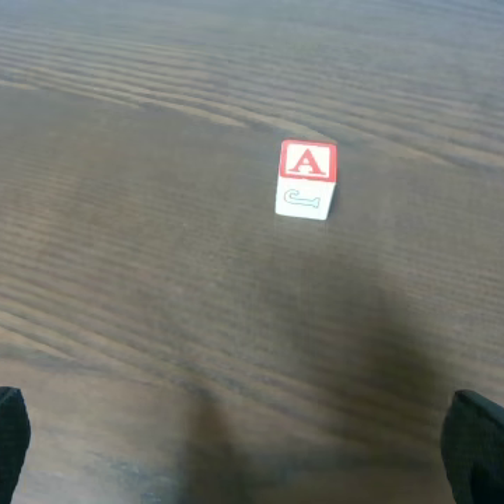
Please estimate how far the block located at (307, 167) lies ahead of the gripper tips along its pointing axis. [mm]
about 164 millimeters
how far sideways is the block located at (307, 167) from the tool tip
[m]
right: 0.040 meters
